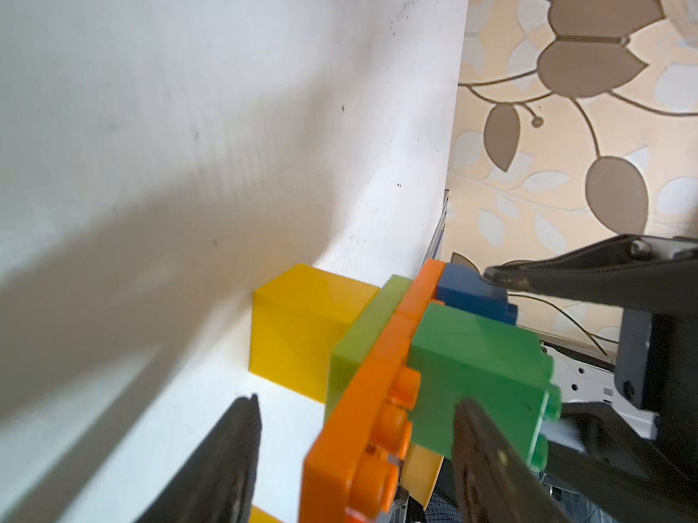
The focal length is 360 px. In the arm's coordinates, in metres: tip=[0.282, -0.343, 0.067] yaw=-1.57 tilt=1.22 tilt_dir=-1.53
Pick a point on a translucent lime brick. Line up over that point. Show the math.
Translucent lime brick: at (367, 333)
Where the gripper would land: (208, 364)
Error right in the image ≈ 0.021 m
Error up in the image ≈ 0.008 m
Image right, in the arm's axes = (cos(yaw), sin(yaw)) = (cos(-1.57), sin(-1.57)) = (0.001, -1.000)
Image up, in the arm's axes = (-sin(yaw), cos(yaw)) = (1.000, 0.001)
Move = error right × image right + error up × image up = 0.021 × (0.001, -1.000) + 0.008 × (1.000, 0.001) = (0.008, -0.021) m
New position = tip + move = (0.282, -0.343) + (0.008, -0.021) = (0.290, -0.364) m
Distance to move = √(0.008² + (-0.021)²) = 0.022 m
Lined up before moving (within 0.02 m)? 0.022 ≥ 0.02, so no
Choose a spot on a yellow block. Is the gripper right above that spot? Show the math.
Yellow block: at (295, 322)
Where the gripper would land: (208, 364)
Error right in the image ≈ 0.022 m
Error up in the image ≈ 0.003 m
Image right, in the arm's axes = (cos(yaw), sin(yaw)) = (cos(-1.57), sin(-1.57)) = (0.001, -1.000)
Image up, in the arm's axes = (-sin(yaw), cos(yaw)) = (1.000, 0.001)
Move = error right × image right + error up × image up = 0.022 × (0.001, -1.000) + 0.003 × (1.000, 0.001) = (0.003, -0.022) m
New position = tip + move = (0.282, -0.343) + (0.003, -0.022) = (0.285, -0.365) m
Distance to move = √(0.003² + (-0.022)²) = 0.022 m
Lined up (within 0.02 m)? 0.022 ≥ 0.02, so no
